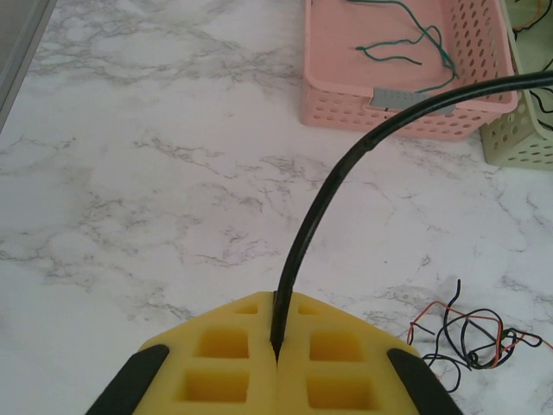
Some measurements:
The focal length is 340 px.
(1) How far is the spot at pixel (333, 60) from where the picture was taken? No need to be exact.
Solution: The camera depth at the spot at pixel (333, 60) is 42 centimeters.
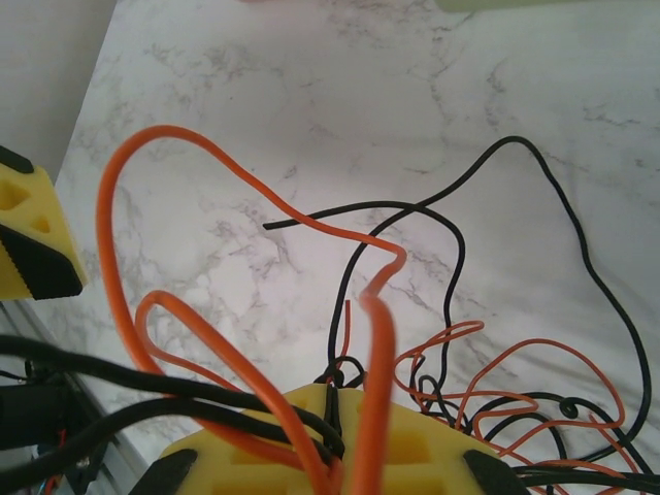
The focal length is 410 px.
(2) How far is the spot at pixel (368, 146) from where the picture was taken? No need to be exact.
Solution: The camera depth at the spot at pixel (368, 146) is 27 centimeters.
